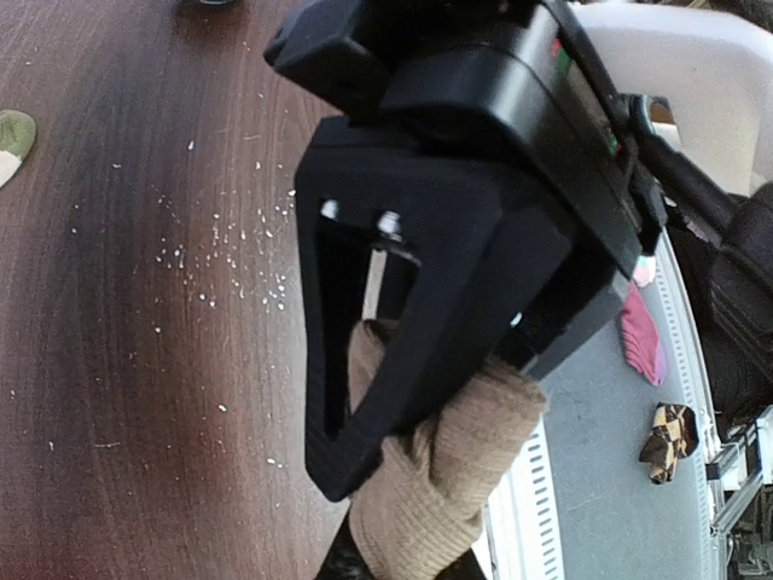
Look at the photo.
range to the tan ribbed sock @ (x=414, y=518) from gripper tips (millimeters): 31
